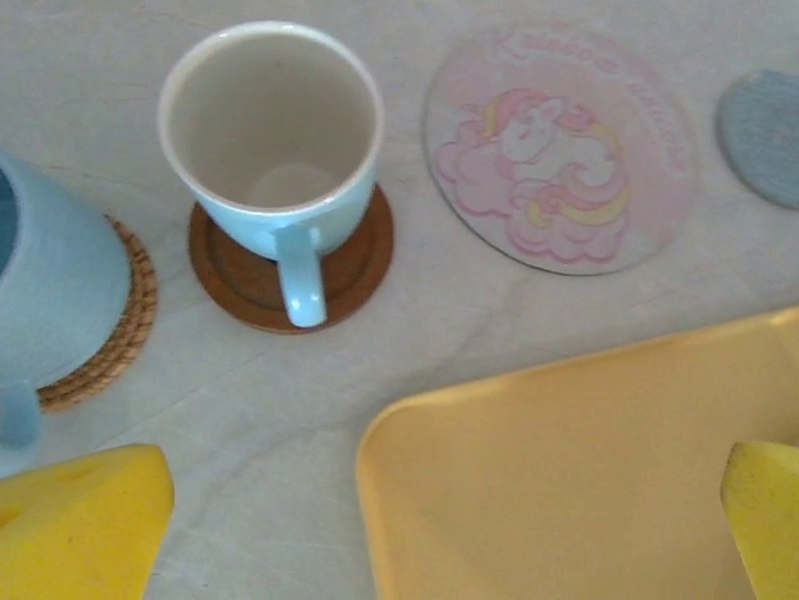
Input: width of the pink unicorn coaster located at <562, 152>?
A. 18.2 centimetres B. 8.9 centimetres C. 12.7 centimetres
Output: A.
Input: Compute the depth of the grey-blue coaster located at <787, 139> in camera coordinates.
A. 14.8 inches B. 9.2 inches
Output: A.
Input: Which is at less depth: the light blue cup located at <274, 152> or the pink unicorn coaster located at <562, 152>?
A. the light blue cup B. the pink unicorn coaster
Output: A.
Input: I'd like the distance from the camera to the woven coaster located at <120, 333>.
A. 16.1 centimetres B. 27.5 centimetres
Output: B.
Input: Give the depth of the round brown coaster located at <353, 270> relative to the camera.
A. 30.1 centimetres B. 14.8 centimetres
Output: A.
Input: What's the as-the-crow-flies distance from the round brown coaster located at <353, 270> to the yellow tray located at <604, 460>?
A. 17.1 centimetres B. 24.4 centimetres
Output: A.
